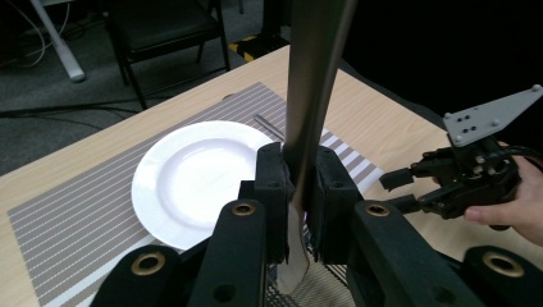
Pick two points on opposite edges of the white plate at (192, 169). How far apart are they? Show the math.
Physical span ≈ 19.8 cm
Opposite edges: (149, 231), (232, 123)
Span in pixels = √((232 - 149)² + (231 - 123)²) = 136 px
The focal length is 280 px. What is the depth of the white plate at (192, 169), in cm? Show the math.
Distance from the camera = focal length · physical span / span in pixels = 280 · 19.8 / 136 = 40.8 cm
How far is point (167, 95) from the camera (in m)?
1.430
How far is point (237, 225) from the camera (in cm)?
6.4
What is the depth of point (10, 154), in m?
1.170
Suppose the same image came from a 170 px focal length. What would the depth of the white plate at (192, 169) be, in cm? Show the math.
Distance from the camera = focal length · physical span / span in pixels = 170 · 19.8 / 136 = 24.8 cm
